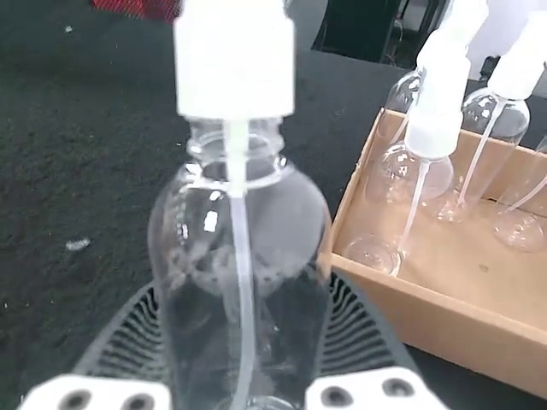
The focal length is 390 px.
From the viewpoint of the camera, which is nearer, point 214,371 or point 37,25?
point 214,371

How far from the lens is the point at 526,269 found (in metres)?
0.261

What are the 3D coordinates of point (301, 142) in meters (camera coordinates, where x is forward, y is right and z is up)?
(0.331, 0.028, 0.050)

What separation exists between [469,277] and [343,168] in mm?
120

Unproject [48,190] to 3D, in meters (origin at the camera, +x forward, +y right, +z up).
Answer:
(0.286, -0.161, 0.007)

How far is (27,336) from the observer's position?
222 millimetres

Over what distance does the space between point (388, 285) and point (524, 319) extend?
0.111 metres

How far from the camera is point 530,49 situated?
202 millimetres

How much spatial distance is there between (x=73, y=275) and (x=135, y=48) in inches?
10.09

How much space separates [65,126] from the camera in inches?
12.86

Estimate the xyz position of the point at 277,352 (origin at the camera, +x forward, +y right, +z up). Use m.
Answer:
(0.099, 0.002, -0.039)

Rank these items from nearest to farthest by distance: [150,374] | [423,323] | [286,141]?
[150,374] → [423,323] → [286,141]

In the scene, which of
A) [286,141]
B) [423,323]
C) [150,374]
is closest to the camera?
[150,374]

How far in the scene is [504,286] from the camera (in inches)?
9.97

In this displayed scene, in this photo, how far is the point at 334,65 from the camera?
405mm

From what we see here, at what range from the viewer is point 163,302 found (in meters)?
0.099

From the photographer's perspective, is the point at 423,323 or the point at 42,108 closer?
the point at 423,323

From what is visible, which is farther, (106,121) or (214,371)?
(106,121)

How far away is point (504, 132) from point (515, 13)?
1735 mm

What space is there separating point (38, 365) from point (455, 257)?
264 mm

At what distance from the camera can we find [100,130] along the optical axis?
326 mm

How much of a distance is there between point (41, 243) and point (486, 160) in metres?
0.298

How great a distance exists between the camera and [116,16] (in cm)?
43.6
